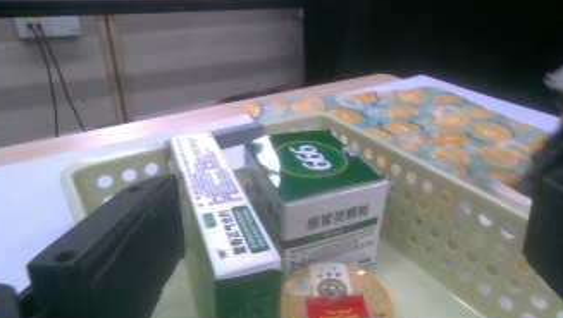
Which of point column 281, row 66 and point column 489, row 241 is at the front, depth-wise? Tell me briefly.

Point column 489, row 241.

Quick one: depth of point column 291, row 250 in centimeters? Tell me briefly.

24.3 centimeters.

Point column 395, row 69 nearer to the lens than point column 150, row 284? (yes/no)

no

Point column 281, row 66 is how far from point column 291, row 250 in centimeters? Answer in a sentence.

The distance is about 172.8 centimeters.

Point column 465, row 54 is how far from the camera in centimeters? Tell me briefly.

Roughly 103.4 centimeters.

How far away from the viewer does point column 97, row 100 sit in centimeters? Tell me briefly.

Close to 147.9 centimeters.

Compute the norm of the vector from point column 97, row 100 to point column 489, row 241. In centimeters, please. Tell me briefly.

Straight line: 152.4 centimeters.

